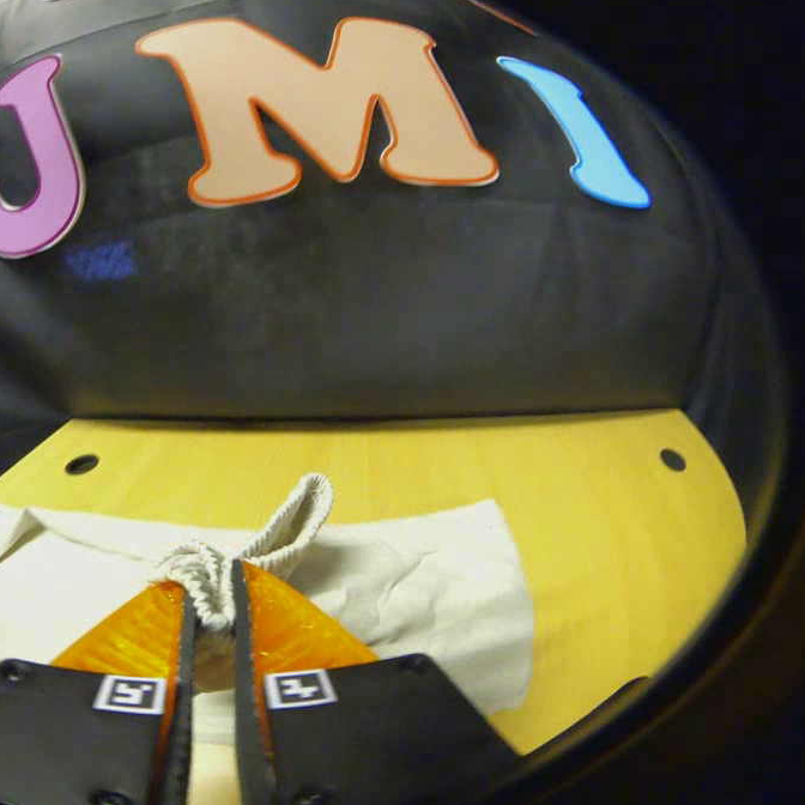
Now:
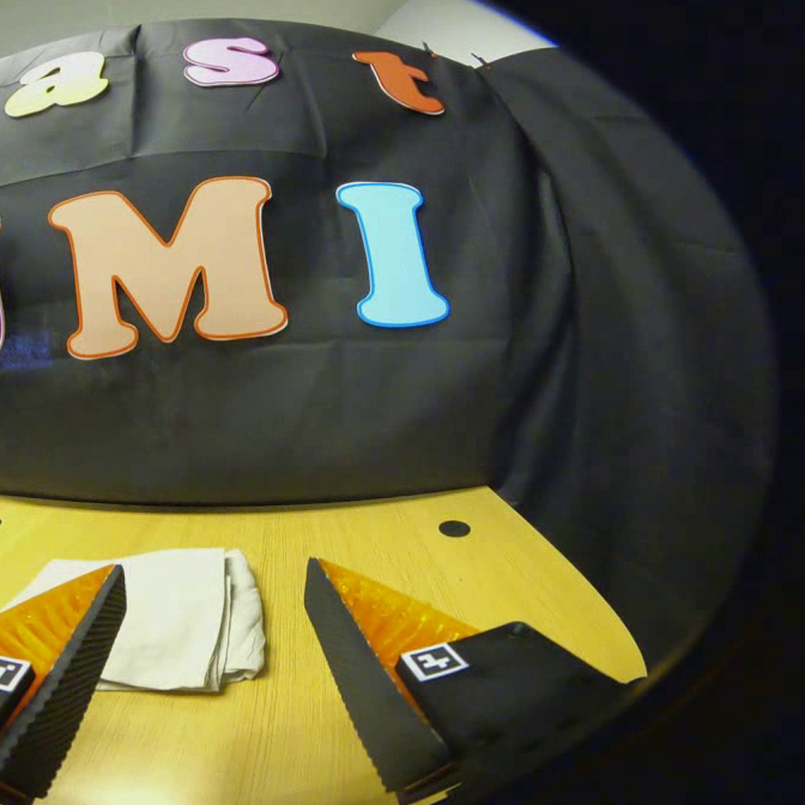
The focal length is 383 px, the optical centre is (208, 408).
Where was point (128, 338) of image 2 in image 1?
[287, 174]
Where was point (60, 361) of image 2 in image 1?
[175, 219]
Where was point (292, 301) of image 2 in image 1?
[498, 151]
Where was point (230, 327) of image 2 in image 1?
[430, 169]
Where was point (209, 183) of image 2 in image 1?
[354, 21]
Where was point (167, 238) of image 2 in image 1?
[320, 62]
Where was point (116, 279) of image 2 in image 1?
[257, 102]
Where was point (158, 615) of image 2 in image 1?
[436, 610]
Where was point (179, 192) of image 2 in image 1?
[314, 28]
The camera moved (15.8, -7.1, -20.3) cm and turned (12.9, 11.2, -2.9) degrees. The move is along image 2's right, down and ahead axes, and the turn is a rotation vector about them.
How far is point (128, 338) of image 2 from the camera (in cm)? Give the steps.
In image 1: (287, 174)
Lens distortion: too large to triangulate
Depth by eye ≈ 61.8 cm
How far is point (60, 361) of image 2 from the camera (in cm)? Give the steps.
In image 1: (175, 219)
Lens distortion: too large to triangulate
Depth by eye ≈ 64.5 cm
